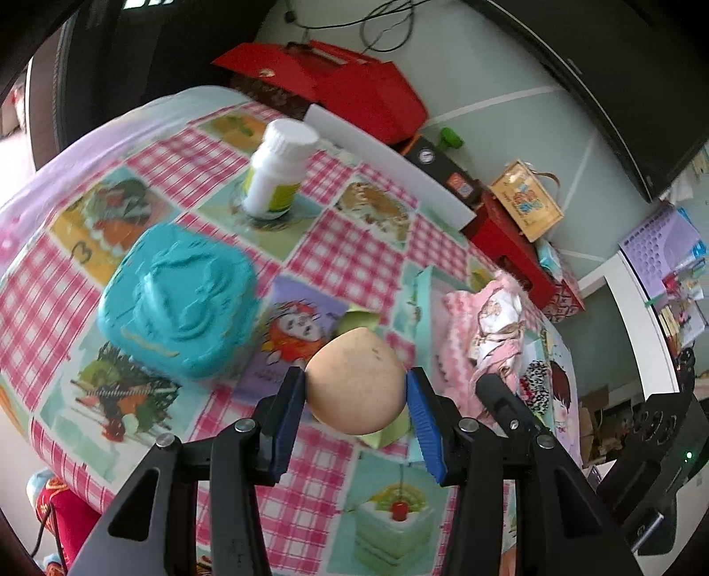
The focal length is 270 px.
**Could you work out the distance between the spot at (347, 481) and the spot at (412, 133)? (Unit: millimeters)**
The 3D distance between the spot at (347, 481) and the spot at (412, 133) comes to 569 mm.

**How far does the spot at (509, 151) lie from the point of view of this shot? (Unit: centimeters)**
Measured from the camera, the spot at (509, 151) is 61.4 cm away.

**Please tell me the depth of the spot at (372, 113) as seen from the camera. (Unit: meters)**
The camera is separated from the spot at (372, 113) by 0.425 m.

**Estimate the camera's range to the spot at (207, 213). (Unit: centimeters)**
In this image, the depth of the spot at (207, 213) is roughly 24.2 cm.

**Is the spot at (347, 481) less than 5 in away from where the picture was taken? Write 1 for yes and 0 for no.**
0

